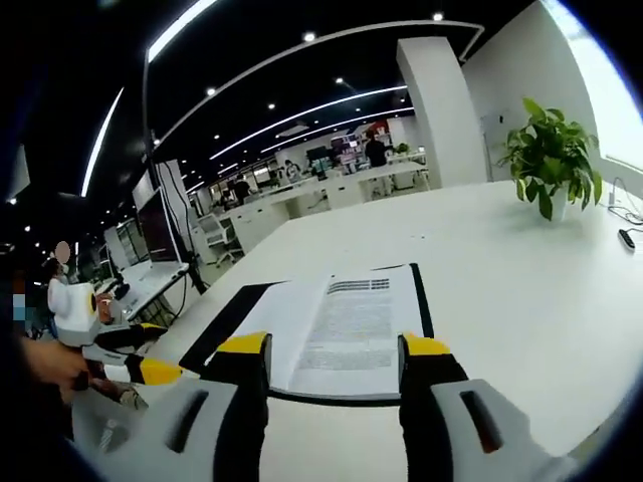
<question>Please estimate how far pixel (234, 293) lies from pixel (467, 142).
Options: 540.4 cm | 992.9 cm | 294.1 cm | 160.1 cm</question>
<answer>294.1 cm</answer>
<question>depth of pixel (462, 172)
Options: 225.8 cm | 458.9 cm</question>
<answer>225.8 cm</answer>
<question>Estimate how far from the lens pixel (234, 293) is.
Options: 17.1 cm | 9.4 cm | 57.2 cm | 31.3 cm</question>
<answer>57.2 cm</answer>
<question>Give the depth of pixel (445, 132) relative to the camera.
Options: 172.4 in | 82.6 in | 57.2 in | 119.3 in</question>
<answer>82.6 in</answer>
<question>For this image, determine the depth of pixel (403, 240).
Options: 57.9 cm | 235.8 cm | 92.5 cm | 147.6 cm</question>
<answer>57.9 cm</answer>
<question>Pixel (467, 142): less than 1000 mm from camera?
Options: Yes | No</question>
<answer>No</answer>
